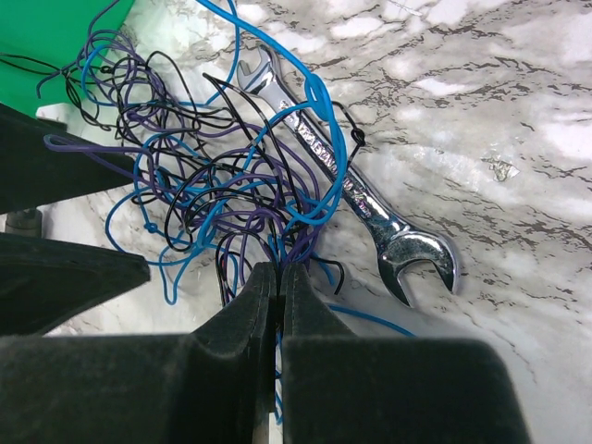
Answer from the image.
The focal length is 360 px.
In terms of distance from the camera, does the spot at (22, 70) exceed the spot at (443, 181)?
yes
Need depth of the spot at (450, 319) from the camera. [centimetres] Just the number.
13.1
Find the depth of the spot at (228, 321). [centimetres] Just the number.
8.6
The spot at (29, 143) vs the spot at (156, 117): is the first one farther from the camera?
no
